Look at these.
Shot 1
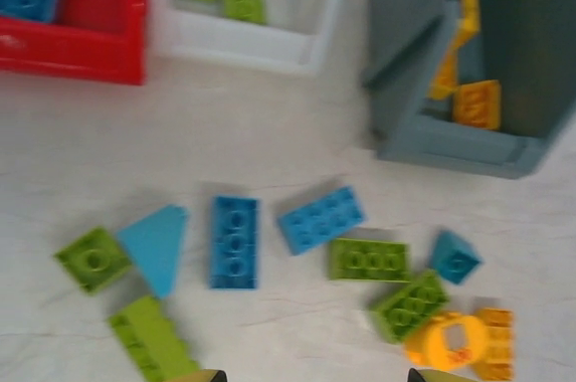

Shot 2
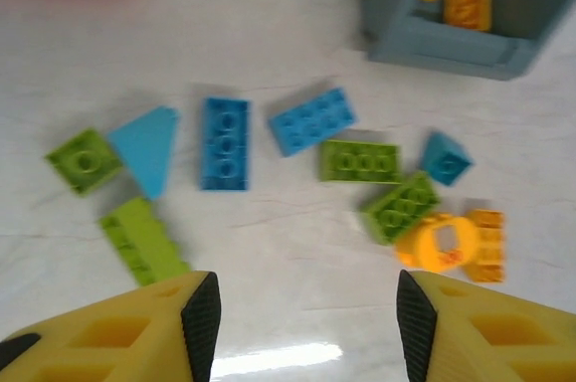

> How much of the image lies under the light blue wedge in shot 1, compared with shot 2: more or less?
less
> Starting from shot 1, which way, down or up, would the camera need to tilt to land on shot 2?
down
